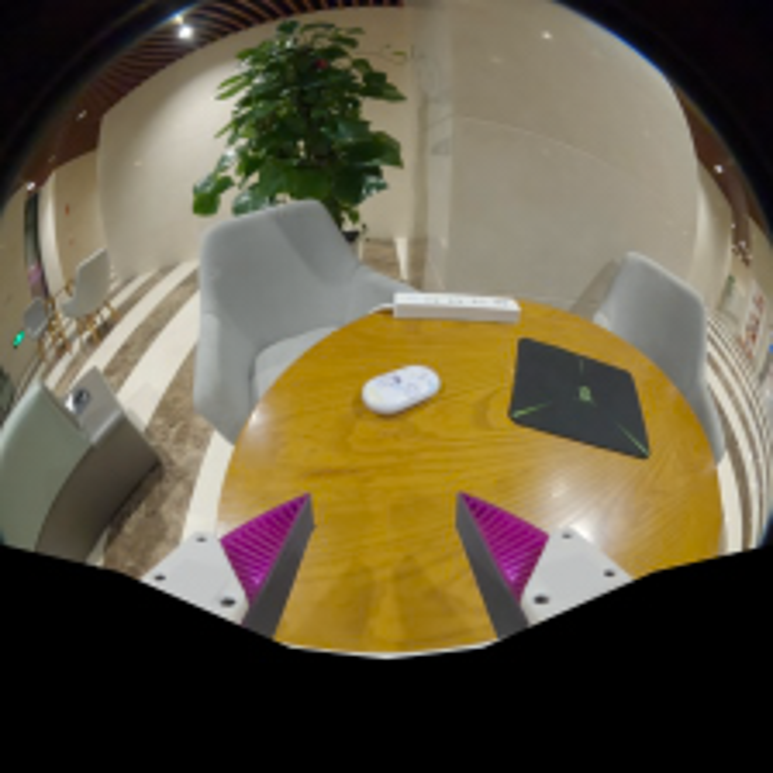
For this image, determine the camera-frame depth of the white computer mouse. approximately 14.6in
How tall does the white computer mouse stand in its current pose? approximately 0.9in
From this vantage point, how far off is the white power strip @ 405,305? approximately 20.4in
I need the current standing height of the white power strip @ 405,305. approximately 1.3in
